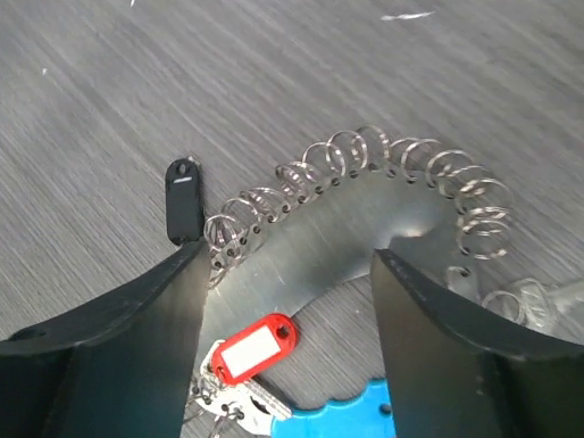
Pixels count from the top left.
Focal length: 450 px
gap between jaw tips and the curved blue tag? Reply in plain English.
Approximately 11.4 cm.
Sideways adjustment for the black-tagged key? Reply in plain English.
5.7 cm to the left.
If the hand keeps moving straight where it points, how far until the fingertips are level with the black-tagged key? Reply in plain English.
Looks like 7.2 cm.
